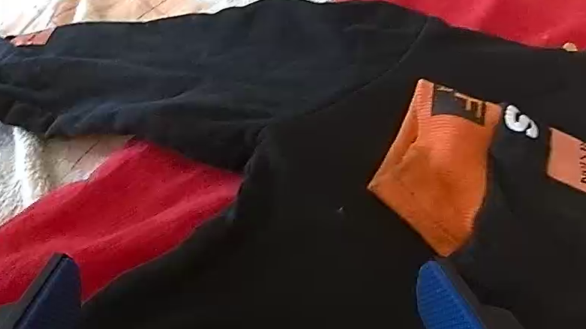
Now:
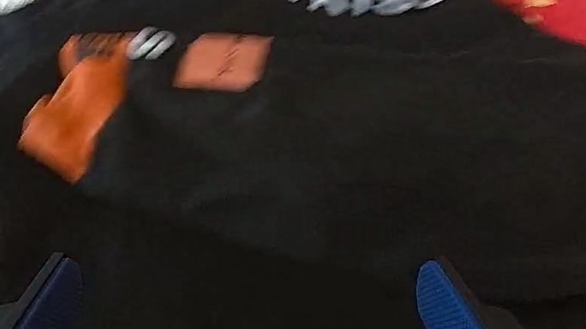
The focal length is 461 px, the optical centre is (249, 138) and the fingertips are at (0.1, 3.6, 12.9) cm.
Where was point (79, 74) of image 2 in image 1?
[447, 129]
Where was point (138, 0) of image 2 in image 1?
[465, 52]
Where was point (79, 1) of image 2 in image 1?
[401, 26]
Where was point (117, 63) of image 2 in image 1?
[491, 131]
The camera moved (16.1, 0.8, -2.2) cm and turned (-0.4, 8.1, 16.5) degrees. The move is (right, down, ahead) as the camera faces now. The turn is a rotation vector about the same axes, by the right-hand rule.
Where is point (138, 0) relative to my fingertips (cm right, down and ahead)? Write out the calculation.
In image 1: (465, 52)
Lens distortion: too large to triangulate
Estimated depth ≈ 30.2 cm
Right of the camera ≈ -7.7 cm
Down from the camera ≈ -9.6 cm
Offset = (right, down, depth) − fingertips = (-7.7, -9.6, 30.2) − (0.1, 3.6, 12.9) = (-7.8, -13.2, 17.3) cm
Would the fingertips close on that exact spot? no
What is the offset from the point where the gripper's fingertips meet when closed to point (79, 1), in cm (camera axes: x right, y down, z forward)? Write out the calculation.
In image 1: (401, 26)
Lens distortion: too large to triangulate
Estimated depth ≈ 31.2 cm
Right of the camera ≈ -12.5 cm
Down from the camera ≈ -10.1 cm
Offset = (right, down, depth) − fingertips = (-12.5, -10.1, 31.2) − (0.1, 3.6, 12.9) = (-12.6, -13.7, 18.3) cm
Would the fingertips close on that exact spot? no
